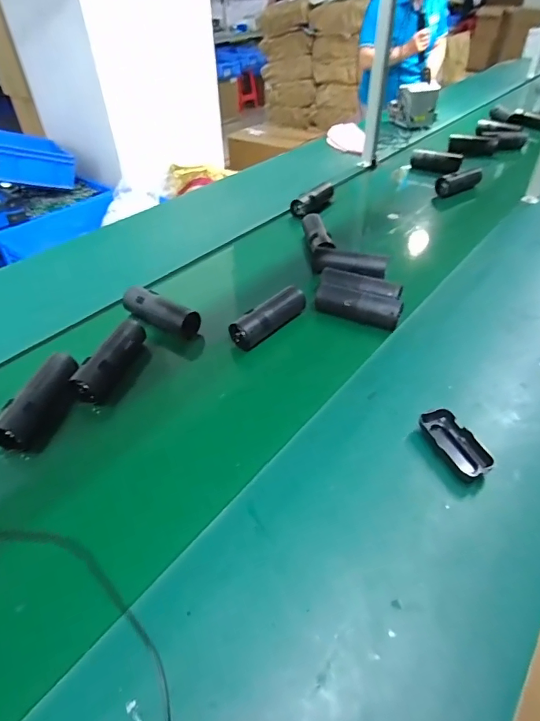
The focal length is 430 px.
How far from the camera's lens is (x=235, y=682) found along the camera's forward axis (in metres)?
0.407

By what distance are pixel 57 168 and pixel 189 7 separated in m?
0.924

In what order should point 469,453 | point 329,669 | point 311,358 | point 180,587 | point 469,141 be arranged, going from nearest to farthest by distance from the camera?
1. point 329,669
2. point 180,587
3. point 469,453
4. point 311,358
5. point 469,141

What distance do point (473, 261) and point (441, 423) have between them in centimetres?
53.2

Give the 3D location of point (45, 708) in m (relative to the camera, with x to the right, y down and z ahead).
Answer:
(-0.205, 0.319, 0.392)

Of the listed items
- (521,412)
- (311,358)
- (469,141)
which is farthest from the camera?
(469,141)

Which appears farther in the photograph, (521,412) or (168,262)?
(168,262)

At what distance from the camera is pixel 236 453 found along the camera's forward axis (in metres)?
0.833

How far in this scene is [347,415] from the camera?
67.6 cm

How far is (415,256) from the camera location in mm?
2506

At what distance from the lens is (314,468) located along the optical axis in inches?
23.31

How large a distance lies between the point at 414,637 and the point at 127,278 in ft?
3.913

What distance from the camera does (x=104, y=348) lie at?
0.724 meters

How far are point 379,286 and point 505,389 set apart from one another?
11.76 inches

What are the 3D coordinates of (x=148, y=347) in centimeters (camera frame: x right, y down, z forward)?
(-23.3, -2.5, 81.8)

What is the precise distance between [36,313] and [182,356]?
651mm

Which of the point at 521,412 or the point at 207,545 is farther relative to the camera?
the point at 521,412

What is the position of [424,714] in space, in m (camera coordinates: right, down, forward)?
(0.143, 0.327, 0.395)

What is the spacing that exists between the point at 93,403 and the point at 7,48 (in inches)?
91.51

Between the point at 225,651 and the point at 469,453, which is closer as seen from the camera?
the point at 225,651

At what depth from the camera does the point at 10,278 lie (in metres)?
1.179

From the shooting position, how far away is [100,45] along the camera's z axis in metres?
1.727

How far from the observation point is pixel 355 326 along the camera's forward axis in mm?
838
